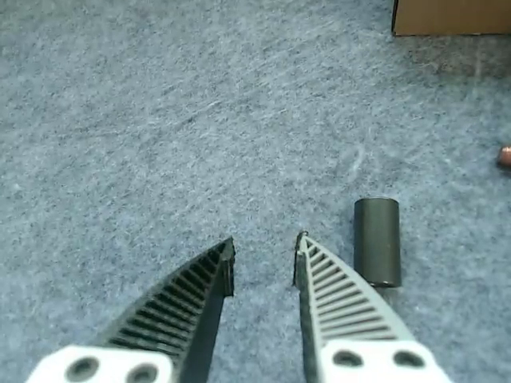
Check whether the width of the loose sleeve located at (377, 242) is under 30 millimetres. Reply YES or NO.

YES

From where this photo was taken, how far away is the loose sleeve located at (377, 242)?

Maybe 139 millimetres.

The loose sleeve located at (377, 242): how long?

Maybe 34 millimetres.

